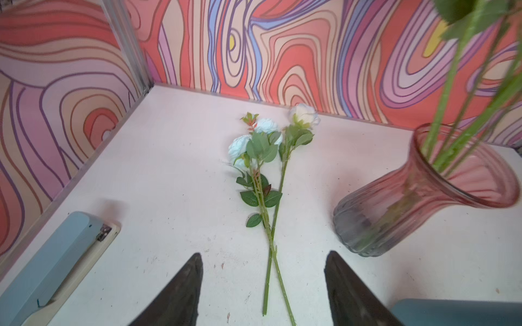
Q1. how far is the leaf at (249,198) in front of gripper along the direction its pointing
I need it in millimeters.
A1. It's 221 mm.

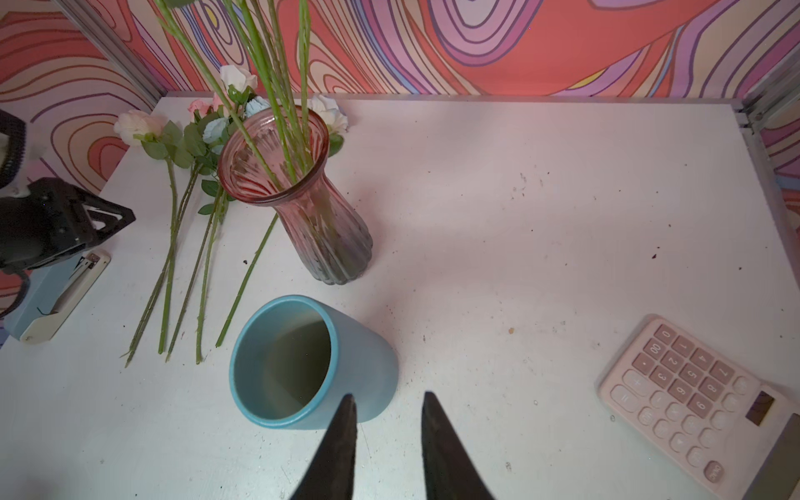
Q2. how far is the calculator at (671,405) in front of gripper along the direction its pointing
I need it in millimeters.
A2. It's 131 mm.

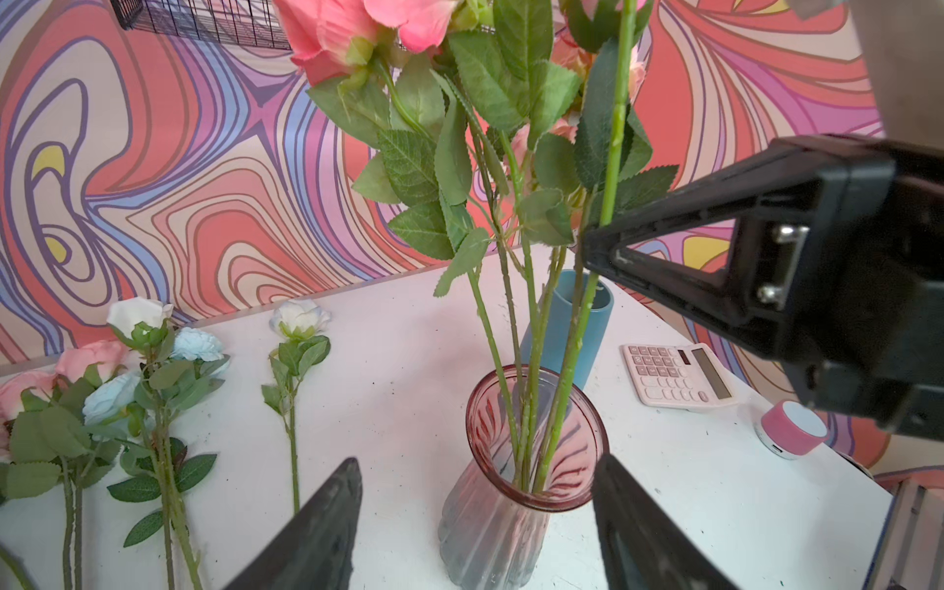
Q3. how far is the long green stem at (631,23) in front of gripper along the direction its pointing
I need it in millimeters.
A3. It's 113 mm.

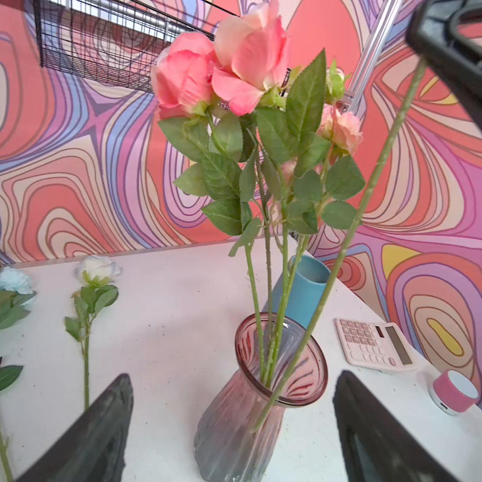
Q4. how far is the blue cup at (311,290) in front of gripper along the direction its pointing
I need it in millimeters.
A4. It's 255 mm.

